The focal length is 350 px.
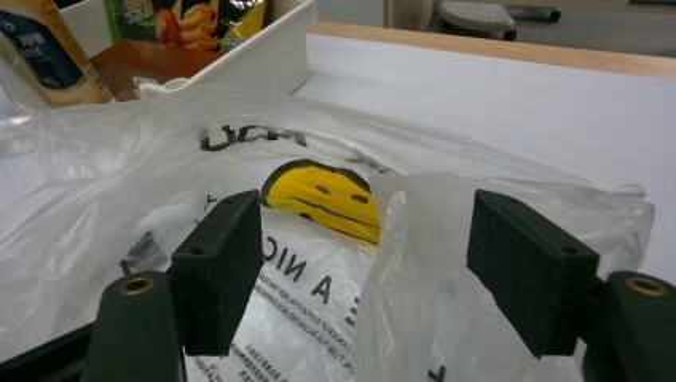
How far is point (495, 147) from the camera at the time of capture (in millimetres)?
278

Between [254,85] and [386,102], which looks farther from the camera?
[386,102]

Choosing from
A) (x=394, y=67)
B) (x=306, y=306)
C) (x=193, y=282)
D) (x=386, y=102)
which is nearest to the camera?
(x=193, y=282)

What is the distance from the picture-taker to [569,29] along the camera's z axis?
1.697 metres

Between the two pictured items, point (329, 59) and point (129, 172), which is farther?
point (329, 59)

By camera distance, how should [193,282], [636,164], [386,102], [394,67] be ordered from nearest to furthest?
[193,282] < [636,164] < [386,102] < [394,67]

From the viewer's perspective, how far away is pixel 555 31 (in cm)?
170.2

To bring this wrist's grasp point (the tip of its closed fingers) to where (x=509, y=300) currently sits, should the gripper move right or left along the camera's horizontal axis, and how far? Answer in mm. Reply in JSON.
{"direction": "right", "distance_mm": 32}

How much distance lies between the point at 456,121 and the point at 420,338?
0.202 m

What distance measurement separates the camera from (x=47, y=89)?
0.345 metres

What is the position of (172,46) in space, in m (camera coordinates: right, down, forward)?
(-0.165, -0.145, 0.345)

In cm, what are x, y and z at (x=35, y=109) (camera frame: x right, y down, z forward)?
(-32.7, -8.9, 37.4)

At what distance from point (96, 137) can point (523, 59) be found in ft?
1.369

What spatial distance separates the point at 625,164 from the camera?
25.1 centimetres

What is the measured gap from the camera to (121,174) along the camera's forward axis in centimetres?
18.7

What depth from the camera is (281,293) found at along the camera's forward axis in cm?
19.6

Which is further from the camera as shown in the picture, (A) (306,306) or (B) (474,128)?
(B) (474,128)

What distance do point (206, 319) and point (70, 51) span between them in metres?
0.382

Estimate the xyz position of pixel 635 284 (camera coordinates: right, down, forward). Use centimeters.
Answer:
(5.5, 1.7, 6.4)

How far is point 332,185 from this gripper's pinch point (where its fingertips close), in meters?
0.107

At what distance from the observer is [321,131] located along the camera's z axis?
21.2 cm

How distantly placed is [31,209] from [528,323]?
0.354 meters

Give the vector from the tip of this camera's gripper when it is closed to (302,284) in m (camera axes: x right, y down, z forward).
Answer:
(-0.029, 0.047, 0.085)

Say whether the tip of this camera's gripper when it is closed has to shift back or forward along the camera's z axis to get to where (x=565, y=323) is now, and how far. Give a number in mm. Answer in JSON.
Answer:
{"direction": "back", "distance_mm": 42}

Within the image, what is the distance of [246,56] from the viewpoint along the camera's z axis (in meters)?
0.276

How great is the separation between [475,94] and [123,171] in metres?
0.300
